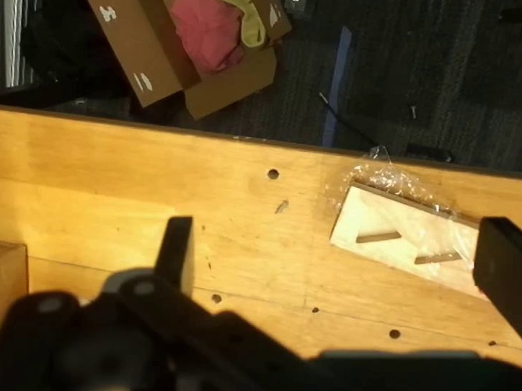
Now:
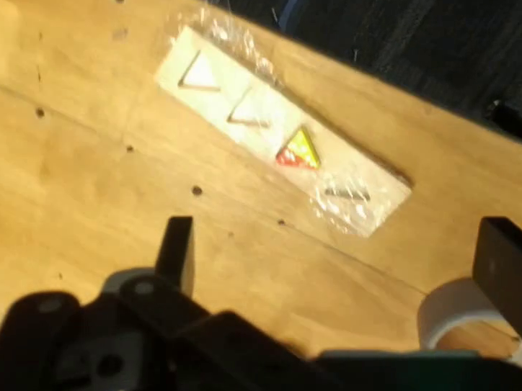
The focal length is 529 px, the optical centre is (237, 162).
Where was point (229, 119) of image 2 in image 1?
[417, 260]
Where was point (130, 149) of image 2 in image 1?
[315, 310]
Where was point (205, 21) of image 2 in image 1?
[365, 175]
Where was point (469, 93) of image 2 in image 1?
out of view
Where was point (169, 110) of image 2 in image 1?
[346, 264]
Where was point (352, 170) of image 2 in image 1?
out of view
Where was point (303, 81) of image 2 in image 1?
[480, 204]
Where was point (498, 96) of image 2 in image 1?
out of view
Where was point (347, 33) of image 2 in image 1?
[398, 93]
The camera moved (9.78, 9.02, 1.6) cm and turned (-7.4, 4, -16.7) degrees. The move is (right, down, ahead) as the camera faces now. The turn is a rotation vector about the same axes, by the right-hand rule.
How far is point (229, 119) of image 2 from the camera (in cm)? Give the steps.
Match in image 1: (417, 260)
Lens distortion: small
With the camera's turn undone = (417, 260) rotated by (7.4, -4, 16.7) degrees = (350, 231)
Shift in x = 350 - 229 = 121 px
Pixels from centre = 350 - 237 = 113 px
Depth = (focal length * move right - pixels from centre * move ahead) / shift = (529 * 9.78 - 113 * 1.6) / 121 = (5173.62 - 180.8) / 121 = 4992.82 / 121 = 41.3 cm
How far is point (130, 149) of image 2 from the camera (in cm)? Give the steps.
Match in image 1: (315, 310)
Lens distortion: small
With the camera's turn undone = (315, 310) rotated by (7.4, -4, 16.7) degrees = (242, 249)
Shift in x = 242 - 130 = 112 px
Pixels from centre = 242 - 237 = 5 px
Depth = (focal length * move right - pixels from centre * move ahead) / shift = (529 * 9.78 - 5 * 1.6) / 112 = (5173.62 - 8) / 112 = 5165.62 / 112 = 46.1 cm
